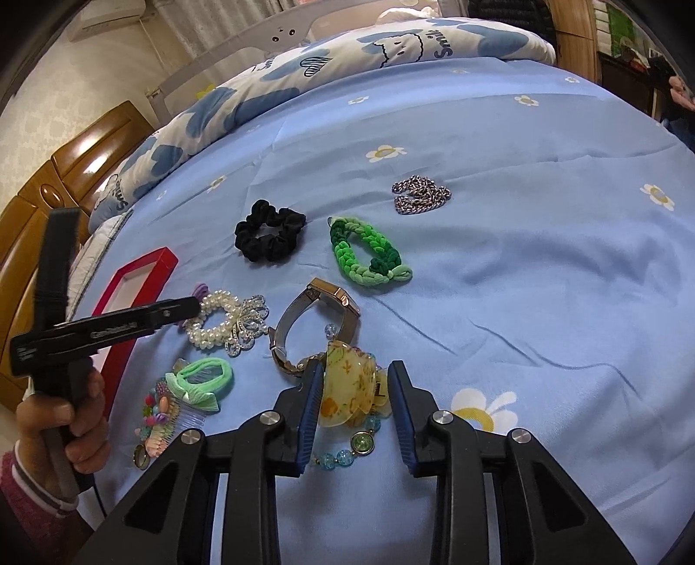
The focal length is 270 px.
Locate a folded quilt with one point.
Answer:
[348,57]

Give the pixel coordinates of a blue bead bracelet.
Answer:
(343, 452)

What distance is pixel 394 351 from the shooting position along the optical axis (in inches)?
5.68

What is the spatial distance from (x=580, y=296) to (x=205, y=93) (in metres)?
1.89

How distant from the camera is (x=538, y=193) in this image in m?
0.18

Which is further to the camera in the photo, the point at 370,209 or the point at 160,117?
the point at 160,117

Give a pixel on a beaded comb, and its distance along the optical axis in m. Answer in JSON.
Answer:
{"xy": [163, 413], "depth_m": 0.151}

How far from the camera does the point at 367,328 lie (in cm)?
15.9

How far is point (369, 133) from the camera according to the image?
332 mm

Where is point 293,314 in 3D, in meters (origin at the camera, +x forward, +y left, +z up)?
(0.182, 0.041, -0.011)

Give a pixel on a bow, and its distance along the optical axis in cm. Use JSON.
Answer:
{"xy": [202, 378], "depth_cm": 16.4}

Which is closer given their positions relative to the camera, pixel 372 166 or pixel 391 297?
pixel 391 297

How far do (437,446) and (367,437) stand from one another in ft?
0.20

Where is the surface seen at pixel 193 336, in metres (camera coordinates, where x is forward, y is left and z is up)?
(0.195, 0.134, -0.032)

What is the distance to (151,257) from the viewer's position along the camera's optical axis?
1.065 ft

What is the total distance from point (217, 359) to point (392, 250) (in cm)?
14.4

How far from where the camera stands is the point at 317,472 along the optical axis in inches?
4.55

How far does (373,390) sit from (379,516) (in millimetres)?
62

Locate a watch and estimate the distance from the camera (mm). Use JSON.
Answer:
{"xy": [313, 313], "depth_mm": 180}

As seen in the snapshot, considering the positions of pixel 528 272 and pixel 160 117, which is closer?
pixel 528 272

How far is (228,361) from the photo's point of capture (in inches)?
7.08

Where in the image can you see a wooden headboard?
[52,183]

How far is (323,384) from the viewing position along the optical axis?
4.59 inches
